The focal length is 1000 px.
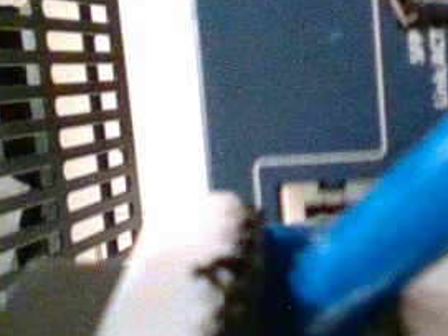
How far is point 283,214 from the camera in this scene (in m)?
0.13

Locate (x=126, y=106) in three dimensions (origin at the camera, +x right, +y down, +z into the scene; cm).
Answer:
(-5.4, -3.4, 58.1)

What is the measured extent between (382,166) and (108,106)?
45.0 centimetres

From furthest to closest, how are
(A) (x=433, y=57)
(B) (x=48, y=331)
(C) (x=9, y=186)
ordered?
(C) (x=9, y=186) → (A) (x=433, y=57) → (B) (x=48, y=331)

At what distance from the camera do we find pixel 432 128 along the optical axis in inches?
4.85

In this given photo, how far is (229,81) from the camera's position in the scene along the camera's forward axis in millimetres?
127

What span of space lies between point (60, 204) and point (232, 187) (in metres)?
0.35

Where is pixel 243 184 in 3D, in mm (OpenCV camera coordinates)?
(2, 2, 129)

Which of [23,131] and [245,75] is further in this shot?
[23,131]

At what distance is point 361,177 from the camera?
0.13 m

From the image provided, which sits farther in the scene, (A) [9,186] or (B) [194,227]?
(A) [9,186]

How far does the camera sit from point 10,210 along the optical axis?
42.9 centimetres

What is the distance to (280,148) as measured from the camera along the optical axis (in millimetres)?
127

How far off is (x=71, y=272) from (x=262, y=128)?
0.04 meters

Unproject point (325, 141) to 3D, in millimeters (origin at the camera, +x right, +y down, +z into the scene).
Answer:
(13, -3, 126)

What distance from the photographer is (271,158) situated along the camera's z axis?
0.13m

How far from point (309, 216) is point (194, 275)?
42 millimetres

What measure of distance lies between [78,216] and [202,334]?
0.43 m

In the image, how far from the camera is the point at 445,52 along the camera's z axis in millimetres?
121

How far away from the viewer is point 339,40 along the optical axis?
0.404ft

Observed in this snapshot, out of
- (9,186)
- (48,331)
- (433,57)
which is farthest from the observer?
(9,186)

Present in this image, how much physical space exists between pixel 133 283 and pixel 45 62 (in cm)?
39.6
